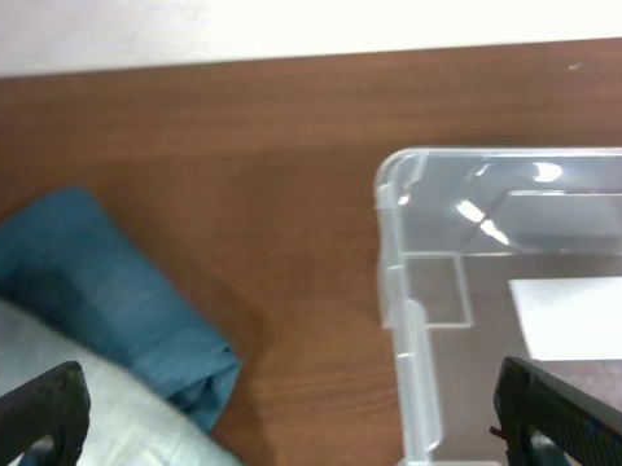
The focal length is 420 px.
(1) The gripper stays where it is. In which sideways direction in the picture should the container at column 543, row 267 be moved to line up with it?
Solution: Left.
(2) Which way along the left-right axis of the frame is the blue cloth at column 56, row 260 from the hand?
Solution: Left.
(3) Hey, if I nudge the gripper 10 centimetres forward, are the fingertips going to end up past the container at column 543, row 267?
Solution: No.
